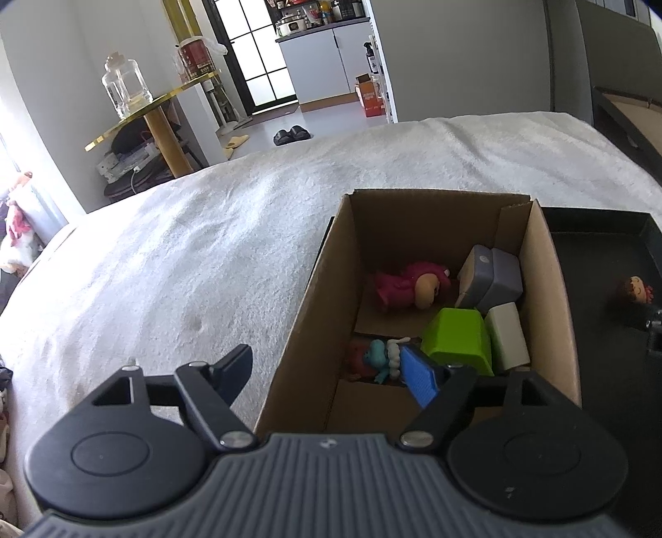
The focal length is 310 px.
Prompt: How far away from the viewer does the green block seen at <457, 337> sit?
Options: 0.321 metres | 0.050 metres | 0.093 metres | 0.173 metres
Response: 0.173 metres

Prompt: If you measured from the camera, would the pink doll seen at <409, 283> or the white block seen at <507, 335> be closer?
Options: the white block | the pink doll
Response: the white block

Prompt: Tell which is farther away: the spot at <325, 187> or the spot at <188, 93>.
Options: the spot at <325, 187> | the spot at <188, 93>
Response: the spot at <188, 93>

